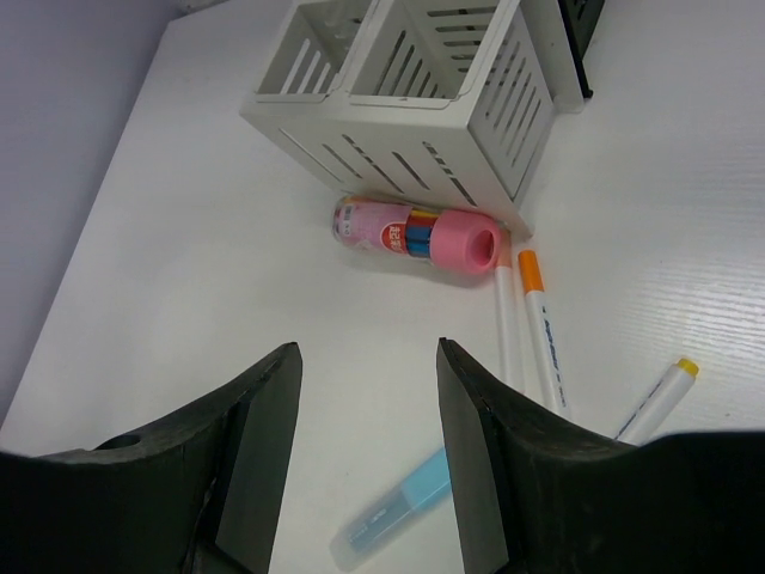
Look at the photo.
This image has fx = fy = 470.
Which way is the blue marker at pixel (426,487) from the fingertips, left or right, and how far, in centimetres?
About 3.2 cm to the right.
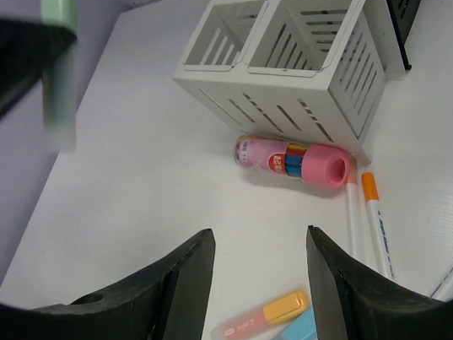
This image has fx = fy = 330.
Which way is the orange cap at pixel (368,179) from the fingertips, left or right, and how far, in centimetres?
About 10.1 cm to the right.
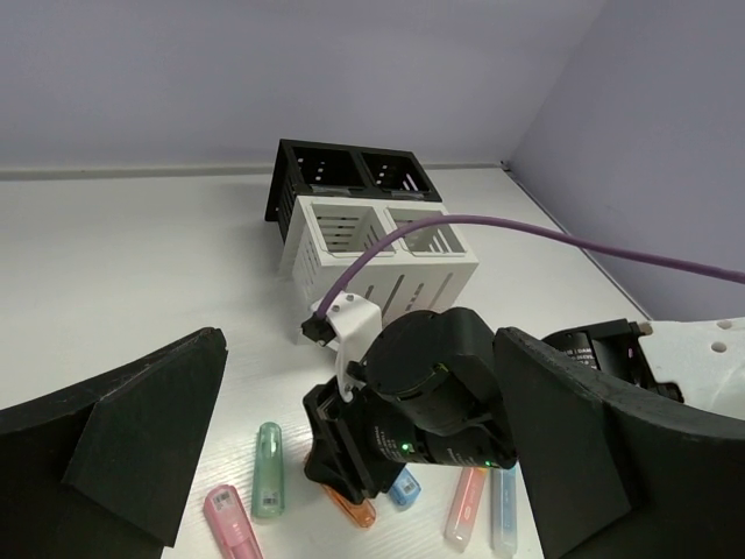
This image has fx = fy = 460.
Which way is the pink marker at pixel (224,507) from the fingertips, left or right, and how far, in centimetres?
About 11.9 cm to the left.
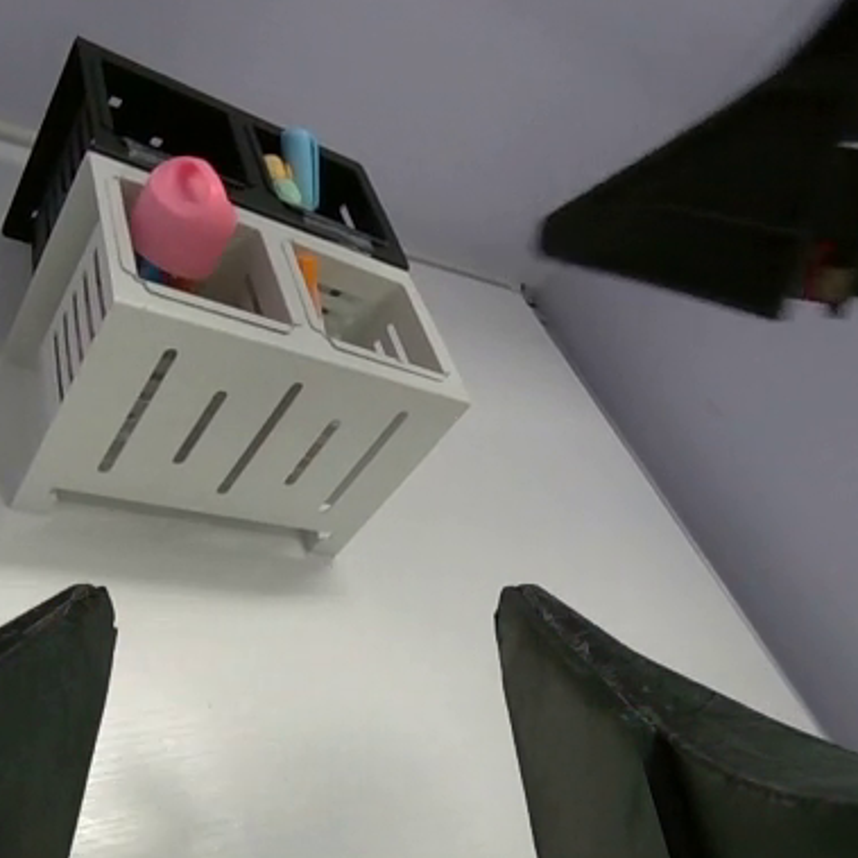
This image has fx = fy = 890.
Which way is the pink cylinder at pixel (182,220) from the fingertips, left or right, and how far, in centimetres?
About 5.8 cm to the left.
